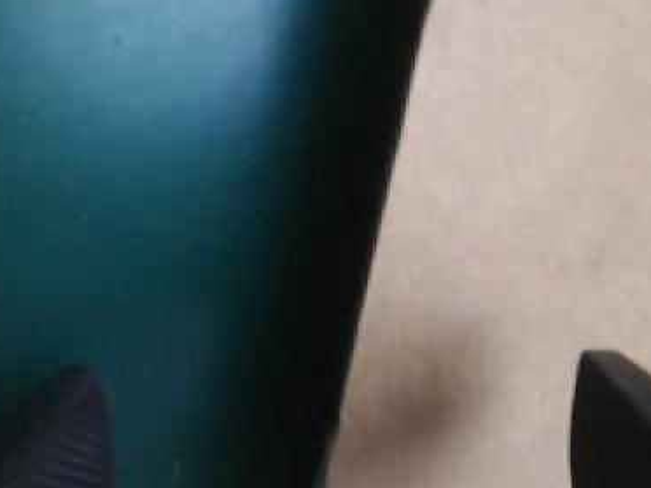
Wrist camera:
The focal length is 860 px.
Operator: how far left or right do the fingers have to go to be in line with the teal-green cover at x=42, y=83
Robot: 0.041 m to the left
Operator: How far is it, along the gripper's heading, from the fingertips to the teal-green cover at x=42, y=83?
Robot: 0.017 m
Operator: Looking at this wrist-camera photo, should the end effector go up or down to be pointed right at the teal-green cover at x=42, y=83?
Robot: up
